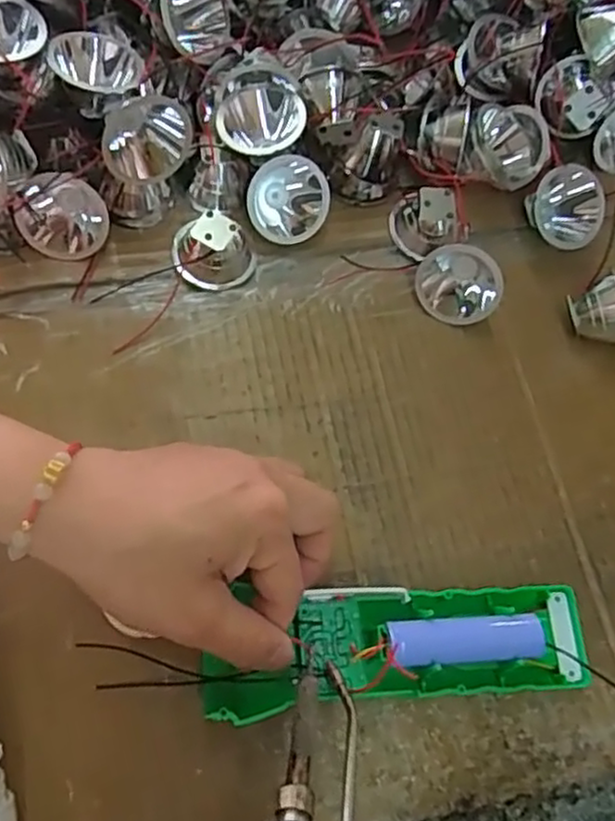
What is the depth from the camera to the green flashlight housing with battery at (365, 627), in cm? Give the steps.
Edge pixels: (201, 669), (582, 627)
Physical size across the line of sight: about 15.5 cm
Size in the image = sqrt((582 - 201)^2 + (669 - 627)^2) = 383 px
Focal length: about 700 px
Depth = focal length * physical size / size in the image = 700 * 15.5 / 383 = 28.3 cm
